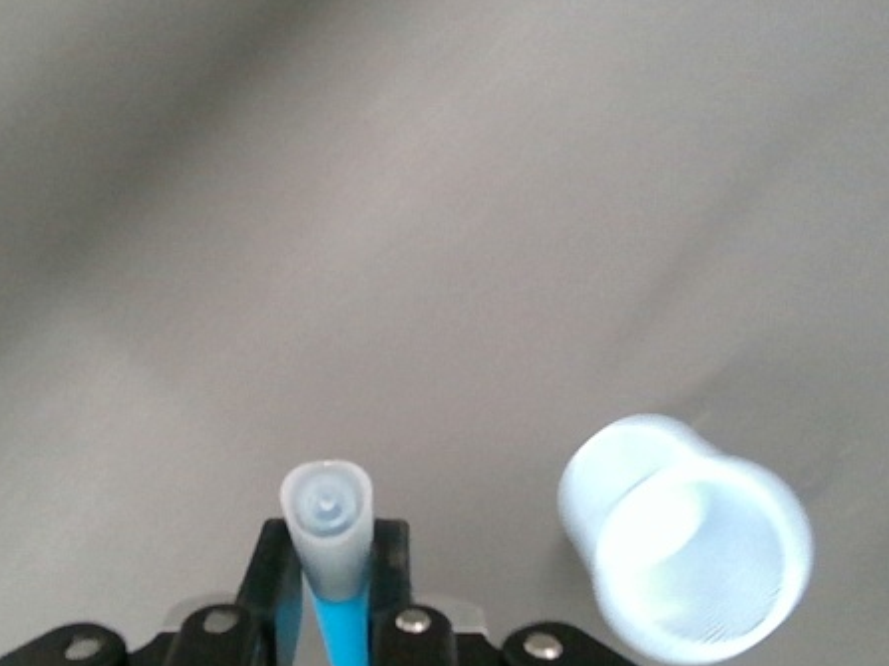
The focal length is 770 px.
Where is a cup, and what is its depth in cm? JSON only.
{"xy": [689, 535], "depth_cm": 42.1}
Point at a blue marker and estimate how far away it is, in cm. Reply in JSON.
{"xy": [327, 496], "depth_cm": 13.1}
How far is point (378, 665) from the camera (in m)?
0.11
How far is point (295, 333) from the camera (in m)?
0.43
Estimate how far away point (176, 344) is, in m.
0.43
